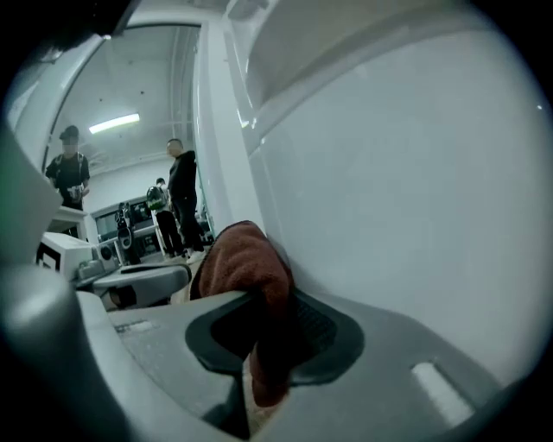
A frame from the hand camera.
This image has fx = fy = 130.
* **depth to the cloth at (246, 259):** 4 inches
* **distant one of the spot at pixel (180, 133), the spot at pixel (236, 275):** the spot at pixel (180, 133)
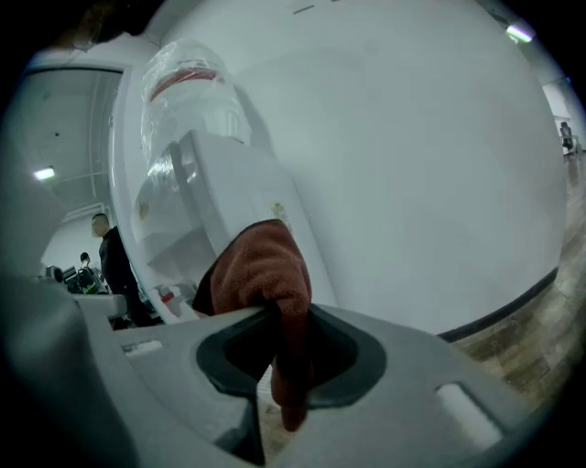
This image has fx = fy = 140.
* **depth to the rust-brown cloth at (261, 270):** 4 inches
* **distant one of the spot at pixel (261, 123), the spot at pixel (339, 339):** the spot at pixel (261, 123)
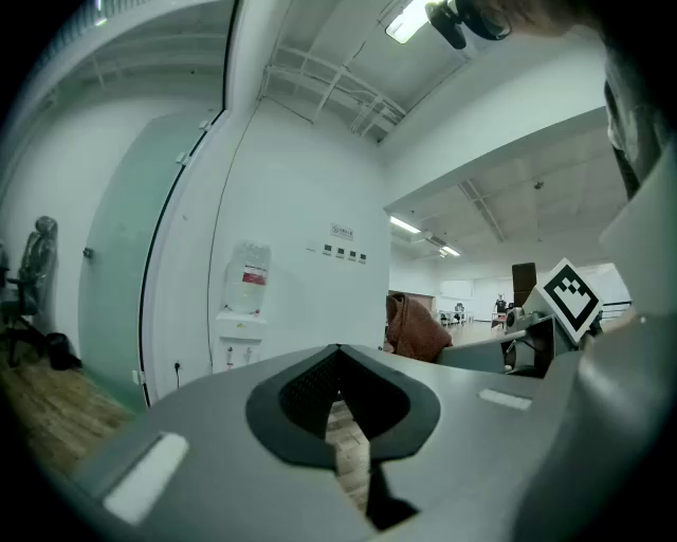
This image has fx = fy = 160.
* **depth to the spot at pixel (364, 296):** 61 inches
* **distant one of the spot at pixel (328, 208), the spot at pixel (427, 271):** the spot at pixel (427, 271)
